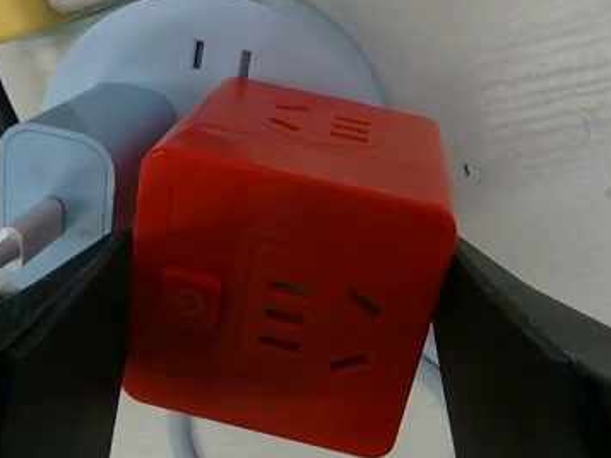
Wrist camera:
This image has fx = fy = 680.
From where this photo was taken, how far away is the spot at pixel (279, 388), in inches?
5.3

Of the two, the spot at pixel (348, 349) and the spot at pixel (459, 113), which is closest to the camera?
spot at pixel (348, 349)

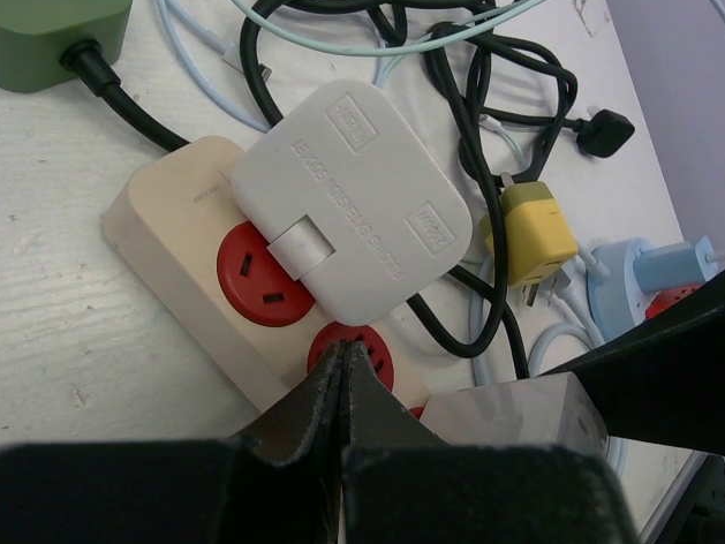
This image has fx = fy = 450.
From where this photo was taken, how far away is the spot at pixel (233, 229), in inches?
5.4

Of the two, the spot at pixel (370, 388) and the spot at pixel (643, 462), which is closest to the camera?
spot at pixel (370, 388)

